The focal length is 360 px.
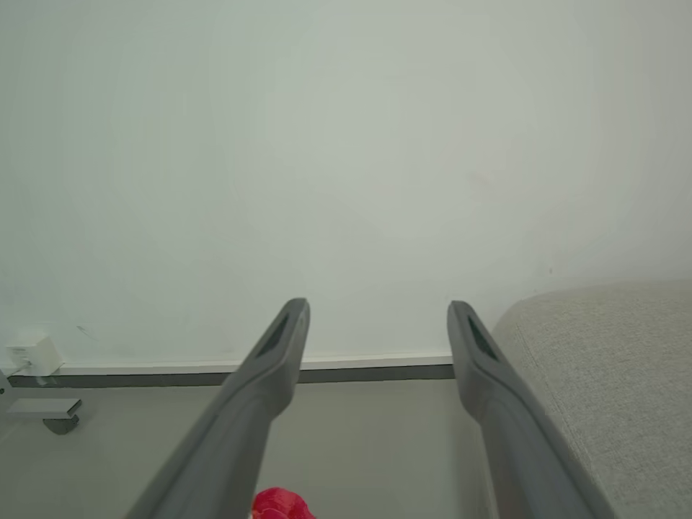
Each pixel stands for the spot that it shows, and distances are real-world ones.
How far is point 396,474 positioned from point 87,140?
794 millimetres

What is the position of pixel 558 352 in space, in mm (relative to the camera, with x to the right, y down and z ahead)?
(204, 89, 311)

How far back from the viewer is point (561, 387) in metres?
0.281

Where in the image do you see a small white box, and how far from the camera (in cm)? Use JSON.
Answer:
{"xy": [33, 354], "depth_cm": 84.5}

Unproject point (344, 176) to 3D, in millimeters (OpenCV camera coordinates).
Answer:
(-2, -141, 621)

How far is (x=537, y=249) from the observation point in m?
0.609

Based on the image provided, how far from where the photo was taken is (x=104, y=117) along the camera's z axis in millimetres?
649

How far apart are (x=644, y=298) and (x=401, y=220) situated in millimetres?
383

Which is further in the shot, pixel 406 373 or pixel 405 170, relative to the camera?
pixel 406 373

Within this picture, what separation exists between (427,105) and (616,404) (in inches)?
18.84

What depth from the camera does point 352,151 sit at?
0.601 meters

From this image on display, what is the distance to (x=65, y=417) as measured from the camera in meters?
0.736

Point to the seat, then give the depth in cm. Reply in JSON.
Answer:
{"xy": [680, 375], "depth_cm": 23.6}

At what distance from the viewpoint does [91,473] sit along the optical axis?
2.216 feet

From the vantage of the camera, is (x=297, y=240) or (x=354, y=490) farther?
(x=297, y=240)

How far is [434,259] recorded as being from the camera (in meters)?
0.650

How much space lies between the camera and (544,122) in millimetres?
532

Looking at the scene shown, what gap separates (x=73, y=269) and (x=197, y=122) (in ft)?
1.449

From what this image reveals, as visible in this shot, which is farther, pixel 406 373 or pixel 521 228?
pixel 406 373
